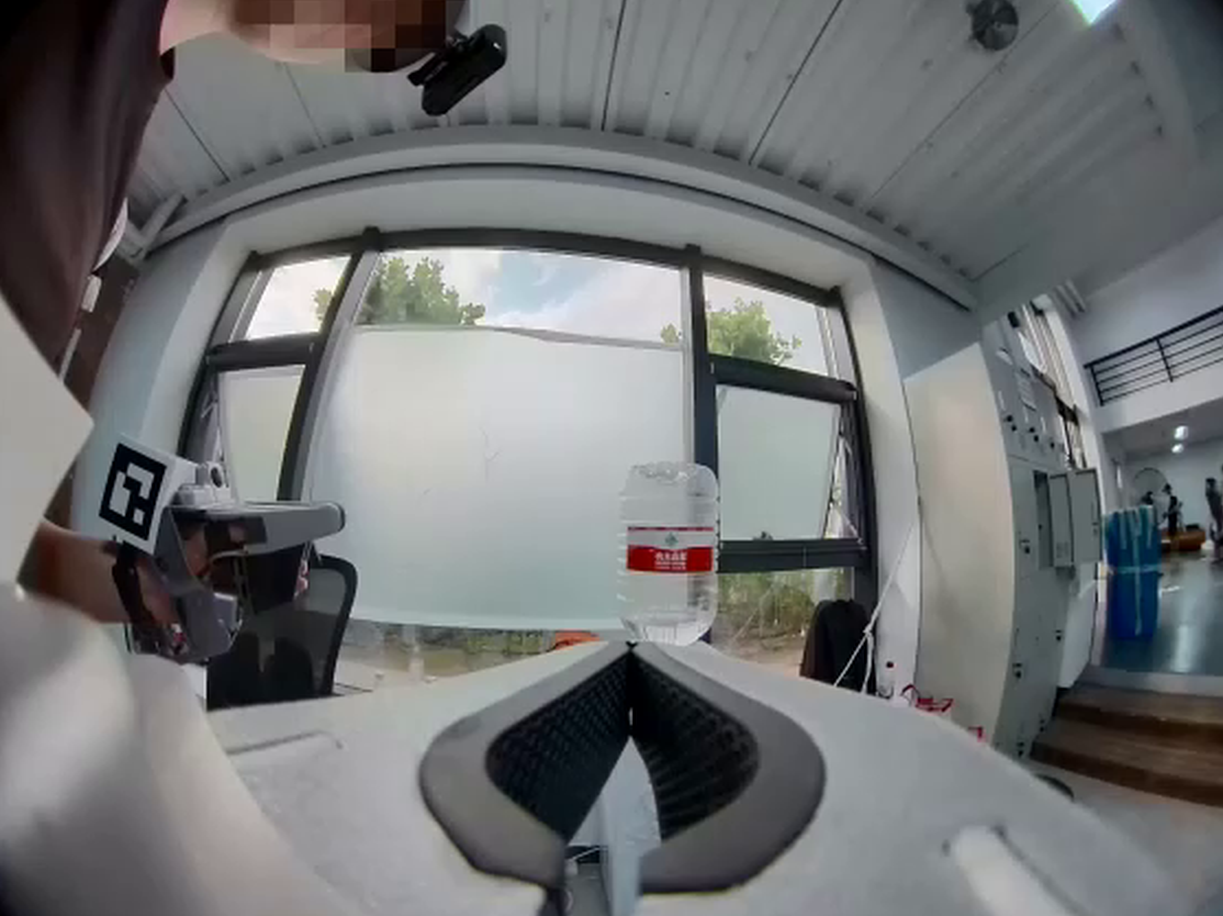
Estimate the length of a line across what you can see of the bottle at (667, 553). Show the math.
Real span ≈ 21.9 cm
Endpoints: (620, 553), (716, 553)
Span in the image = 716 − 620 = 96 px
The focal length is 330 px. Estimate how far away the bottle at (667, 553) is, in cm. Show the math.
Depth = focal length × real span ÷ span in the image = 330 × 21.9 ÷ 96 = 75.3 cm
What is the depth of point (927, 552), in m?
1.123
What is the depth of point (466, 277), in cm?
131.8
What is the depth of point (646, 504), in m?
0.733
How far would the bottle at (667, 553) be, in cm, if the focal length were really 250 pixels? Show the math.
Depth = focal length × real span ÷ span in the image = 250 × 21.9 ÷ 96 = 57.0 cm
